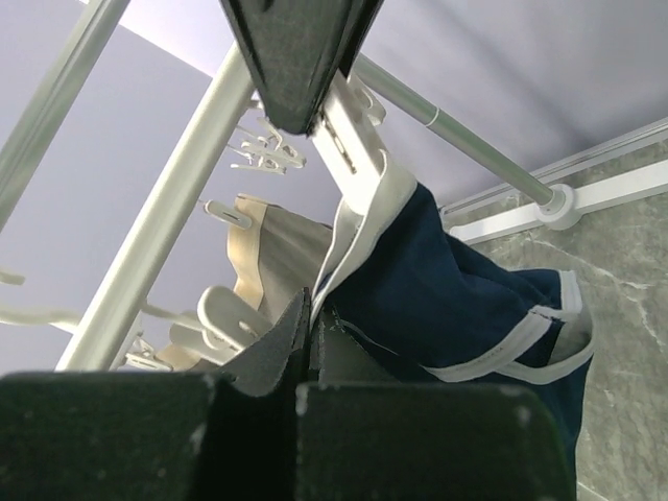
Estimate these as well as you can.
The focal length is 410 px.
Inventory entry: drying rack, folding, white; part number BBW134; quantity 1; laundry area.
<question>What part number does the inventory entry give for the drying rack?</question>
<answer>BBW134</answer>
<question>Is the spot at x=588, y=478 farther from the camera than the spot at x=513, y=134? Write 1 for yes and 0 for no.</question>
<answer>0</answer>
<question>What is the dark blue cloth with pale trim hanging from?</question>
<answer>A white clip on the rack</answer>
<question>The spot at x=16, y=72 nearer to the lens than the spot at x=158, y=212? Write 1 for yes and 0 for no.</question>
<answer>0</answer>
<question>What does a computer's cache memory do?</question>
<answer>It keeps frequently used data close to the processor so it can be reached faster.</answer>
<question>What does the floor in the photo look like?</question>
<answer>The floor is grey with a pale, marble-like veined pattern.</answer>
<question>From this vantage point, how far off is the underwear at x=449, y=282 (centimetres)?</question>
<answer>around 15.9 centimetres</answer>
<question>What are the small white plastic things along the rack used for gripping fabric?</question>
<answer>Clips (clothes pegs)</answer>
<question>What's the camera's distance to the spot at x=276, y=86 (centimetres)?</question>
<answer>around 11.8 centimetres</answer>
